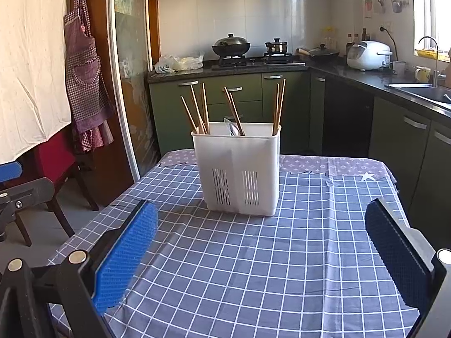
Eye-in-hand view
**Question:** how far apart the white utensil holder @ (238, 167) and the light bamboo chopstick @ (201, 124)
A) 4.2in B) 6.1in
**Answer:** A

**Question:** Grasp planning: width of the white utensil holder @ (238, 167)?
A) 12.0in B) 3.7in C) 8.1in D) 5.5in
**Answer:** D

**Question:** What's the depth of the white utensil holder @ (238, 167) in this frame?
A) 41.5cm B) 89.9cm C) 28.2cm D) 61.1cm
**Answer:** A

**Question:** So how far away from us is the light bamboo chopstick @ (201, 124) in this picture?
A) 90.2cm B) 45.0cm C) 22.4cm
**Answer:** B

